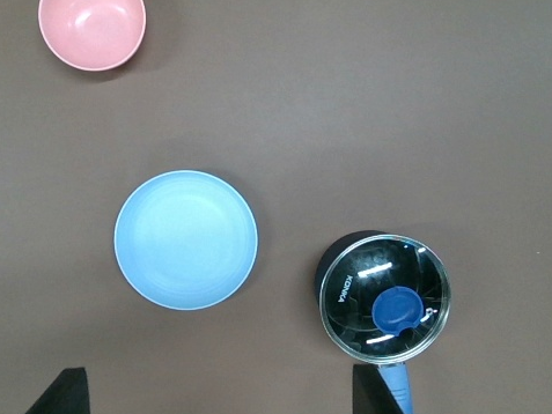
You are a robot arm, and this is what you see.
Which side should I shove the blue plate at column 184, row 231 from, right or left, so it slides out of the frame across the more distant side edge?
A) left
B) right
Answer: A
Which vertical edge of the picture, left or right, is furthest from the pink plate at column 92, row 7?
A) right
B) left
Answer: A
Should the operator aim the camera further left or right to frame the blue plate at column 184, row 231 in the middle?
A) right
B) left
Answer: B
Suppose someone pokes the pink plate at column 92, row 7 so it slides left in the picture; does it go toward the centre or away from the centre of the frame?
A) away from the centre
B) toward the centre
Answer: A
